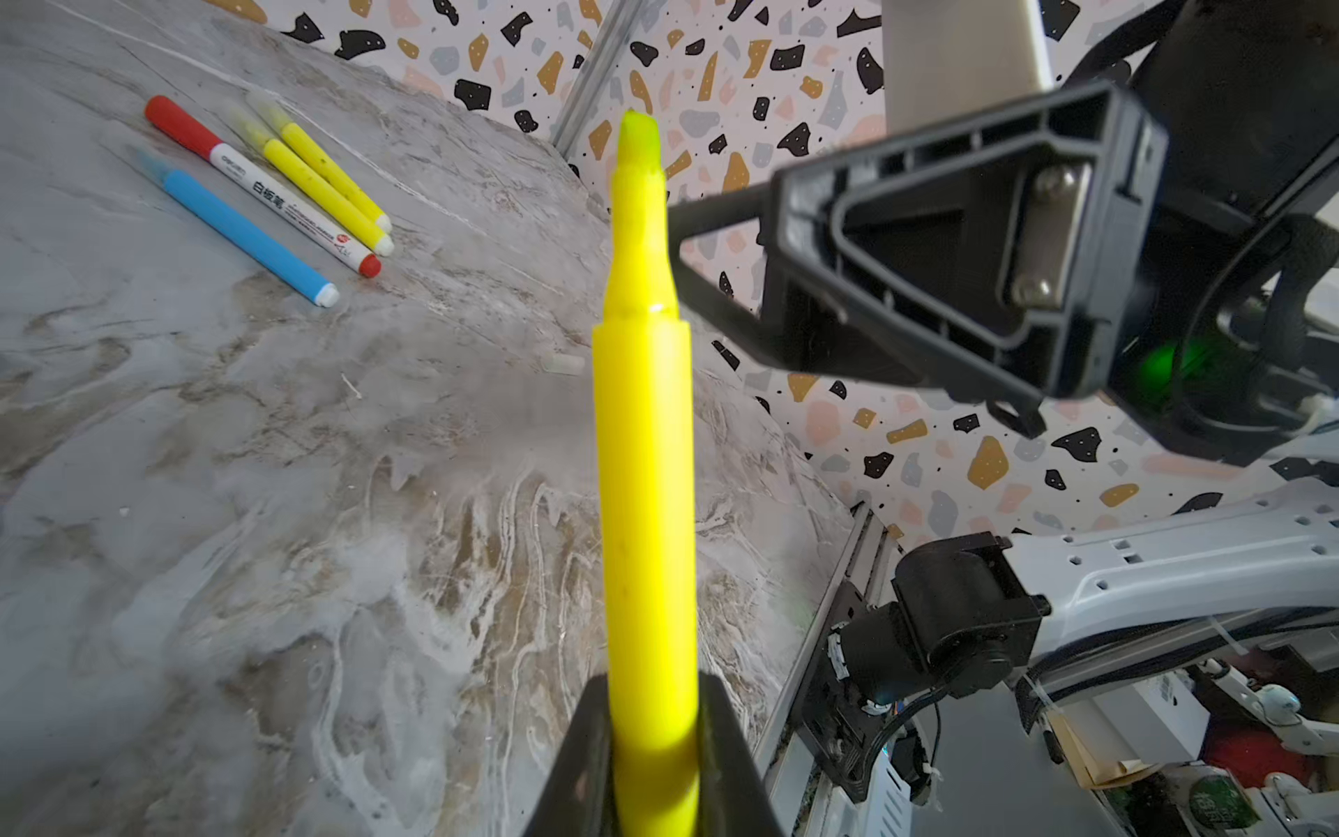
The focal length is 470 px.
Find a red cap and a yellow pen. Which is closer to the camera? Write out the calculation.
Red cap: pixel (164, 111), depth: about 28.7 cm
Yellow pen: pixel (644, 353), depth: about 6.3 cm
Comparison: 6.3 < 28.7
Closer: yellow pen
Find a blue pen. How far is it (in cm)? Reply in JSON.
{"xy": [178, 184], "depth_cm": 26.6}
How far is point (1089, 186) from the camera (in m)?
0.10
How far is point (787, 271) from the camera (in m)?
0.10
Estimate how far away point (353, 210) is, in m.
0.34
